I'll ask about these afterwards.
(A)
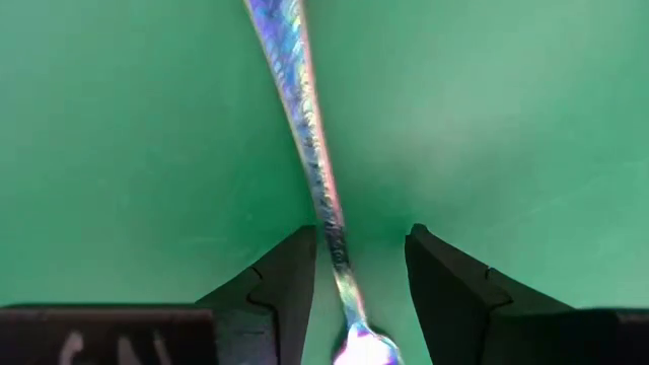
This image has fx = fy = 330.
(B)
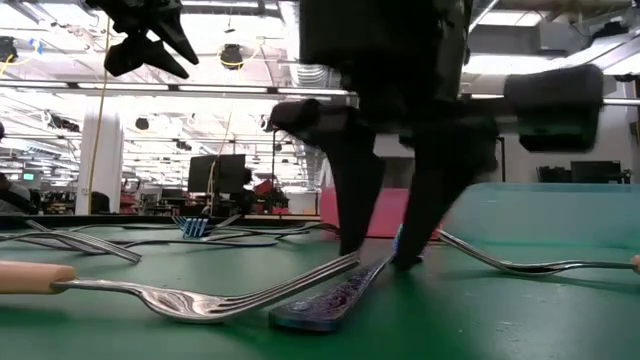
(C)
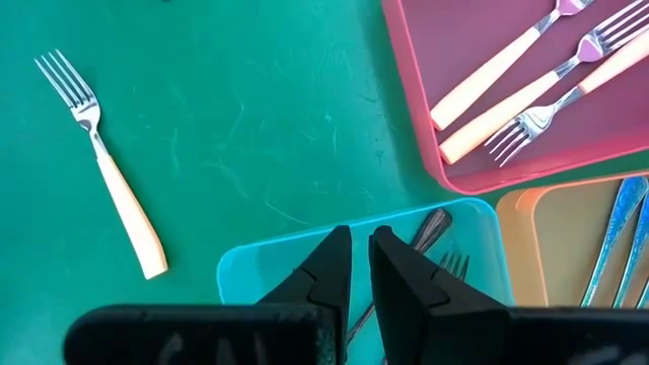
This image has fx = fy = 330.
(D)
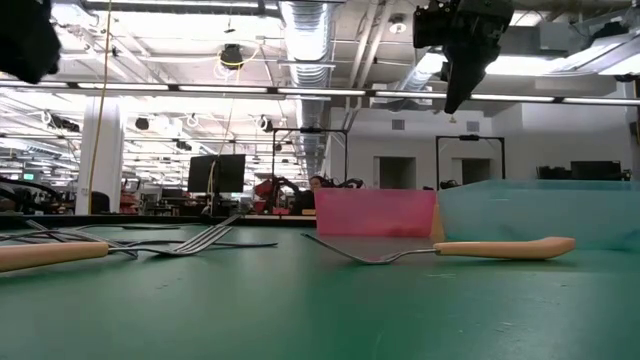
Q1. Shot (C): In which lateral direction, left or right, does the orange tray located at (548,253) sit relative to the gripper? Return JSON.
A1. {"result": "right"}

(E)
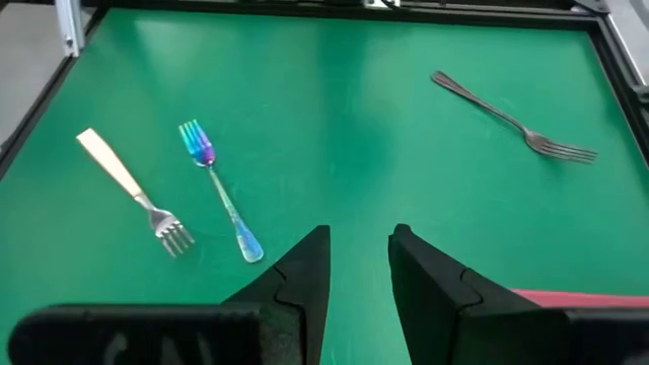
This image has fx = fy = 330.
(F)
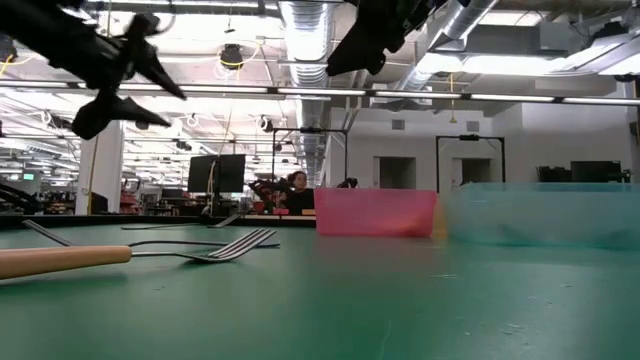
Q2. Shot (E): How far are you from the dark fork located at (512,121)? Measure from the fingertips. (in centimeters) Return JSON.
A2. {"result_cm": 37.3}

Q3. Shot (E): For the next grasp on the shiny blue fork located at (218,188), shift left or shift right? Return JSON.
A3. {"result": "left"}

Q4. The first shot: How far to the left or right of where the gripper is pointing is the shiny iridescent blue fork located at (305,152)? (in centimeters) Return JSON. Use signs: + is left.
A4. {"left_cm": 1.8}

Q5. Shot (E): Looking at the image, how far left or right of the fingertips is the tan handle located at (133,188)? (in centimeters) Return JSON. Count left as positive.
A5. {"left_cm": 22.0}

